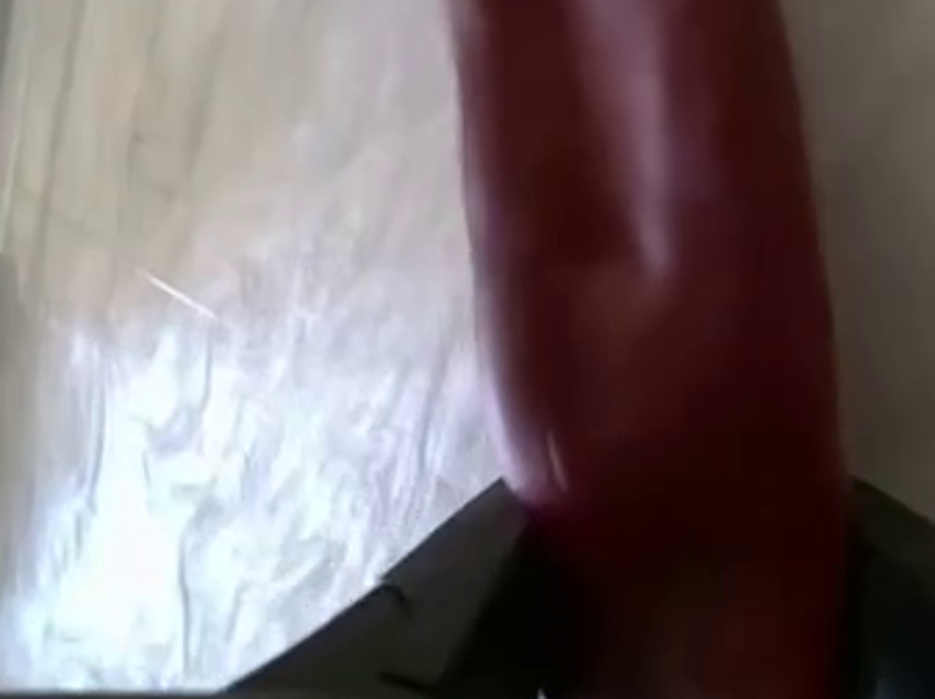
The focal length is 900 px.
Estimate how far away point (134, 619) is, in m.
0.149
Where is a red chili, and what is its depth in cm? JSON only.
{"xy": [642, 223], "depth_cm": 7.9}
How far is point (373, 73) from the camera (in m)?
0.105
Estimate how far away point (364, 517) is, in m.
0.125
